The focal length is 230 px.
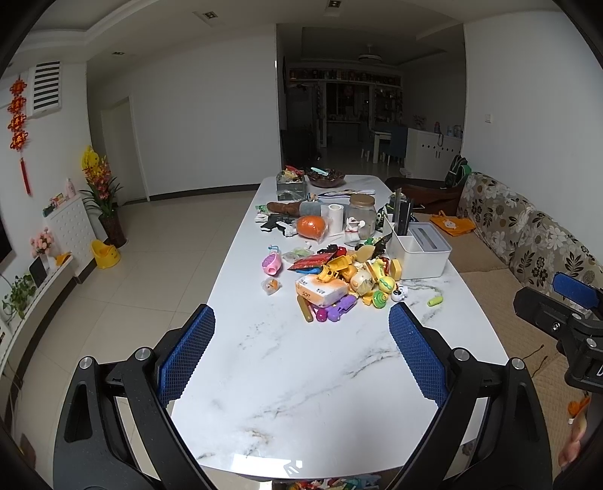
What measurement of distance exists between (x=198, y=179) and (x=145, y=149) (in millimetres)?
1137

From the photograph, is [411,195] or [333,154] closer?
[411,195]

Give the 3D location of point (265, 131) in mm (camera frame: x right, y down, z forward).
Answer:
(-557, -1619, 3019)

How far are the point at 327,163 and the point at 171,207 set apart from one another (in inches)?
127.33

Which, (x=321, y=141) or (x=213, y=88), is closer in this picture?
(x=213, y=88)

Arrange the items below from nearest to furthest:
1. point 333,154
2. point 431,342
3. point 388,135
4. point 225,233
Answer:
point 431,342
point 225,233
point 388,135
point 333,154

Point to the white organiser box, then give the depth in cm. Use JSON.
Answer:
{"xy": [422, 256], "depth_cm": 60.8}

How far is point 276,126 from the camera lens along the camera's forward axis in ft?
9.81

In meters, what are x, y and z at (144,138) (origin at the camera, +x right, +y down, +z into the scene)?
(-2.597, -1.718, 2.814)

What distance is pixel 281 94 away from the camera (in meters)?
3.16

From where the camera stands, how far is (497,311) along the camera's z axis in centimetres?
92.7

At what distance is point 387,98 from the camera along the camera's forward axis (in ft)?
18.52

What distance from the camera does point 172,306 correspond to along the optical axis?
4.962ft

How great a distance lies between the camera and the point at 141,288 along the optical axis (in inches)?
64.73

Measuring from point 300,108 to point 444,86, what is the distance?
3247 millimetres

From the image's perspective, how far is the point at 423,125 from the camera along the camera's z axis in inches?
171.84

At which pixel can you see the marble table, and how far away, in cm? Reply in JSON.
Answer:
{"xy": [302, 396], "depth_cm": 38.7}

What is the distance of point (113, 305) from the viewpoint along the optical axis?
1.44 metres

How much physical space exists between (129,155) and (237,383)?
421.2 cm

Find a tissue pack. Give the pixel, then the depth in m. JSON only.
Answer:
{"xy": [320, 292], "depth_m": 0.562}
